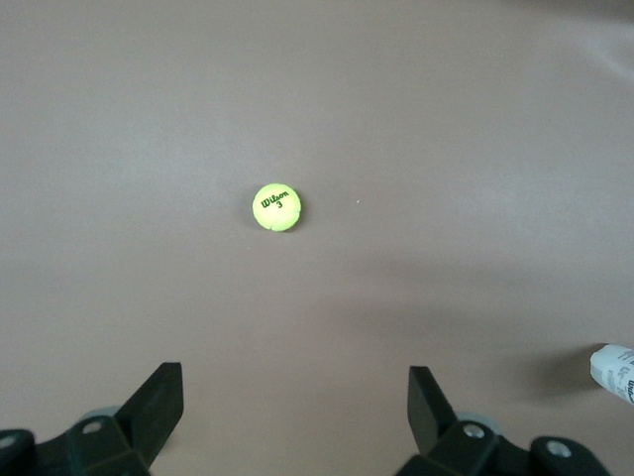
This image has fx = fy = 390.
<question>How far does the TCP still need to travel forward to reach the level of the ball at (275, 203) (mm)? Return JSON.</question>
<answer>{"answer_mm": 375}</answer>
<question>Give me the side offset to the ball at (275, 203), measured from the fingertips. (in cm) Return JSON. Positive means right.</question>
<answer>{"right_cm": -5.1}</answer>
